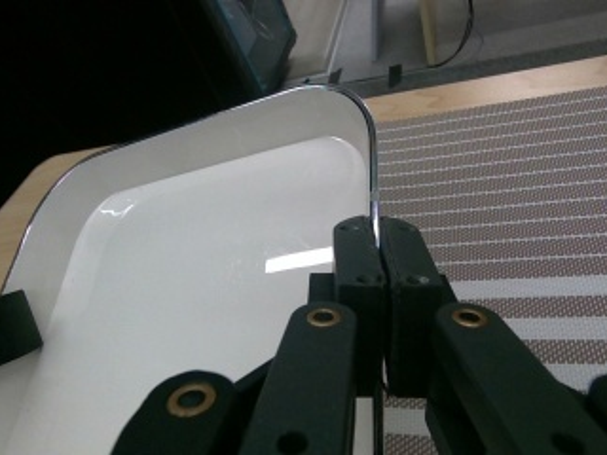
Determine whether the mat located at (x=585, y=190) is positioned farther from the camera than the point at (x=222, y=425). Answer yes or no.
Yes.
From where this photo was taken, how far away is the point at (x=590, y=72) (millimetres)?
Its depth is about 271 millimetres.
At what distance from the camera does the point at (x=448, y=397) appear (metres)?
It's roughly 0.069 metres from the lens.
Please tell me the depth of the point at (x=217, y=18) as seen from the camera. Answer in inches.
48.4 inches or so.
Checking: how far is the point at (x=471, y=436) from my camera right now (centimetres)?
I'd say 6.3 centimetres.
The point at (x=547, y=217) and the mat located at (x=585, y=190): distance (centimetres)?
Somewhere around 2.8 centimetres.
